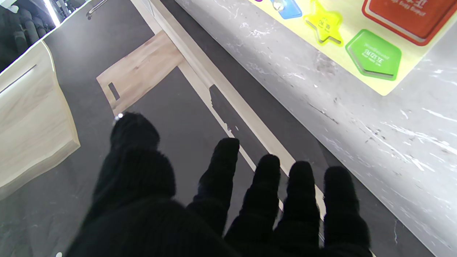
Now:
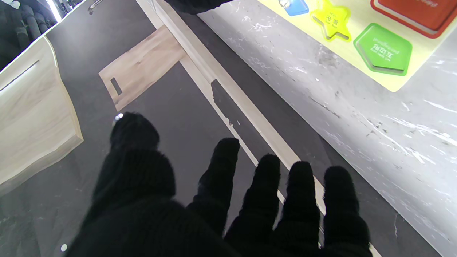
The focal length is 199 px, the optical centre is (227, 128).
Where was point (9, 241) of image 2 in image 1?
[3, 249]
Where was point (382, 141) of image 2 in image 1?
[381, 147]
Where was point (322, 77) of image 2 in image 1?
[320, 84]
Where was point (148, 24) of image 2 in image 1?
[147, 29]
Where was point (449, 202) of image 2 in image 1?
[449, 209]
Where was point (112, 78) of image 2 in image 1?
[110, 83]
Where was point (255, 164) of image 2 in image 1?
[253, 169]
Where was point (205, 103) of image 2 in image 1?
[204, 109]
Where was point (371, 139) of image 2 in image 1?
[370, 146]
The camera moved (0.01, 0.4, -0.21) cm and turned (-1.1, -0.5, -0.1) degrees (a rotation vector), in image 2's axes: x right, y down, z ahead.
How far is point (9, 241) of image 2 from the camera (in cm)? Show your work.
Same point in image 1: (3, 249)
Lens distortion: too large to triangulate
Depth by eye ≈ 57.3 cm
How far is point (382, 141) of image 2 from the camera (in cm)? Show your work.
Same point in image 1: (381, 147)
Lens distortion: small
Without the rotation = (381, 147) rotated by (1.1, 0.5, 0.1) degrees = (384, 144)
Shift in y = 144 − 141 = 3 px, too small to triangulate
Depth by eye ≈ 26.0 cm
